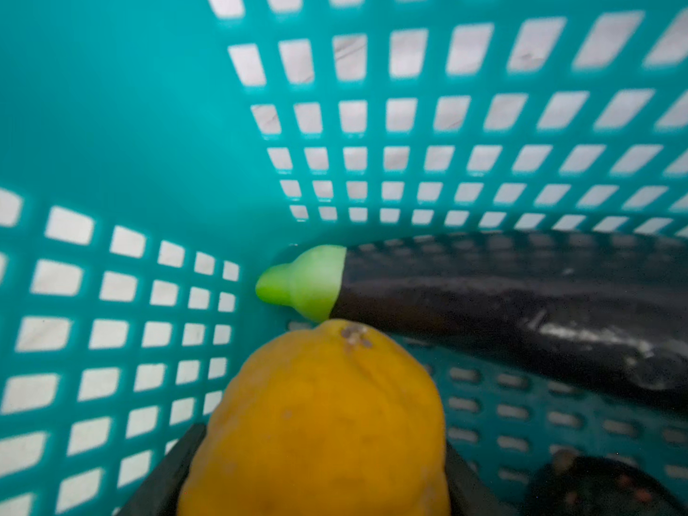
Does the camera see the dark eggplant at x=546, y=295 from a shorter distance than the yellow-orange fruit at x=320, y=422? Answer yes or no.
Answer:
no
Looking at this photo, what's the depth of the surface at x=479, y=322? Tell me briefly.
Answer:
It's 0.089 m away.
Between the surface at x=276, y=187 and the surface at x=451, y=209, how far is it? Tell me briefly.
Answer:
~0.056 m
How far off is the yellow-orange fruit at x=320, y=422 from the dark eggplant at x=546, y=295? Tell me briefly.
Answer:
Around 0.063 m.
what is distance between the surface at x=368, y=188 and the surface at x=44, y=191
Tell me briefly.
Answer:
Approximately 0.079 m.
